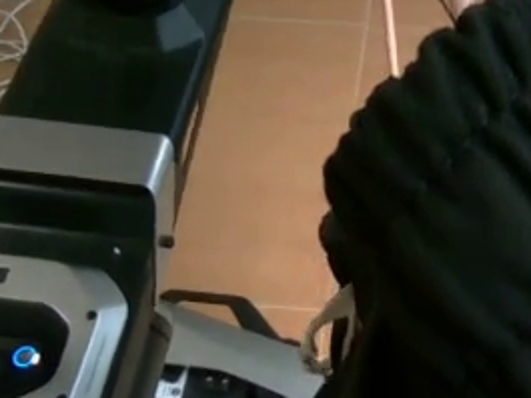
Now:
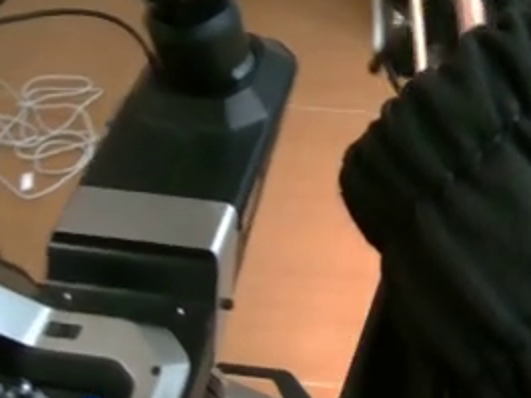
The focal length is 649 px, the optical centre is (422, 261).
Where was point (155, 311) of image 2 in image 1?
[89, 251]
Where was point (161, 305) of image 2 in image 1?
[95, 244]
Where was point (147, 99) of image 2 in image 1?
[68, 17]
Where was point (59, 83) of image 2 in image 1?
out of view
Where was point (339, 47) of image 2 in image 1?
out of view
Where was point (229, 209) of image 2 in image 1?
[164, 140]
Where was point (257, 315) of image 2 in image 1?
[206, 237]
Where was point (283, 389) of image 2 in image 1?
[240, 315]
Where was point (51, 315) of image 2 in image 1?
out of view
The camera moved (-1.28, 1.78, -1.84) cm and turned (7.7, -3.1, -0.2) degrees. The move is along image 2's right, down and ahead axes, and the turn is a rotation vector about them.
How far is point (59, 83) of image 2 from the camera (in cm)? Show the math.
Match in image 1: out of view, so can't triangulate
Depth ≈ 187.8 cm
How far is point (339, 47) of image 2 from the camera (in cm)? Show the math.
Match in image 1: out of view, so can't triangulate
Depth ≈ 193.4 cm
